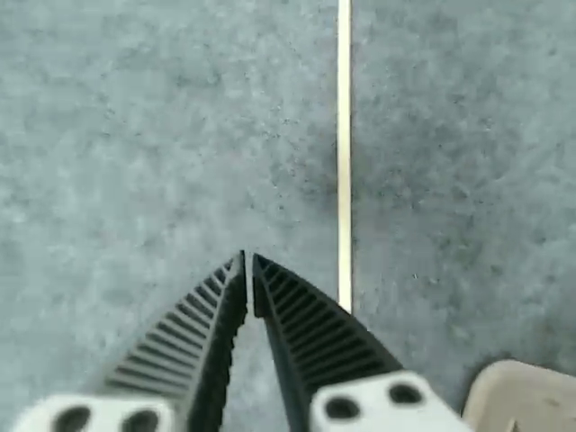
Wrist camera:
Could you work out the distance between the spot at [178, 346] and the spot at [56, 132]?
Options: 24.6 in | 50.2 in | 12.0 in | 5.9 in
5.9 in
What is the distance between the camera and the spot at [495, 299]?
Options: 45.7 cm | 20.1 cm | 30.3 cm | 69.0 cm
20.1 cm
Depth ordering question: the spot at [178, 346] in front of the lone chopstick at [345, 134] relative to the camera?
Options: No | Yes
Yes
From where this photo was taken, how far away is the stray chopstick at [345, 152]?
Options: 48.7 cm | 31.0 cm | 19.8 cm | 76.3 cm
19.8 cm
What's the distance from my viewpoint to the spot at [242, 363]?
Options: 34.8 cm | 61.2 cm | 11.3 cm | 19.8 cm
19.8 cm
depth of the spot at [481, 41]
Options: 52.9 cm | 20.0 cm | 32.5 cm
20.0 cm
